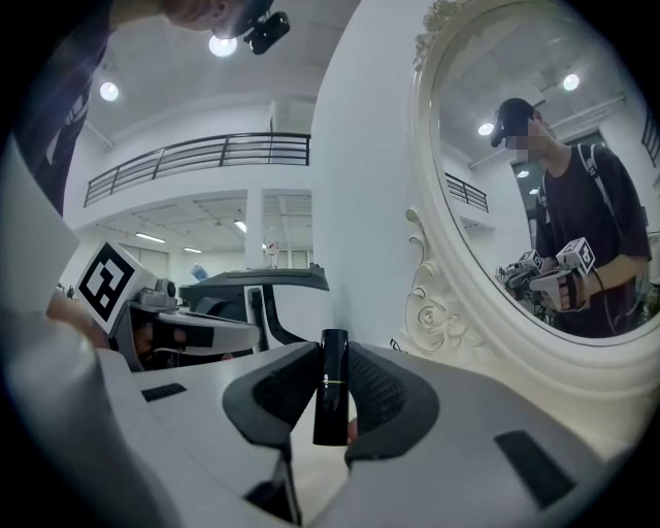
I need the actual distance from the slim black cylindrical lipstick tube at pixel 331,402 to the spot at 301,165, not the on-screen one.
Straight line: 2.85 m.
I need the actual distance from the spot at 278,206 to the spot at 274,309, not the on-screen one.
Straight line: 2.75 m.
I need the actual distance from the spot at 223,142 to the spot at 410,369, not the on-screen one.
Straight line: 3.77 m.
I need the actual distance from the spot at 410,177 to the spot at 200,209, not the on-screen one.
Straight line: 3.84 m.
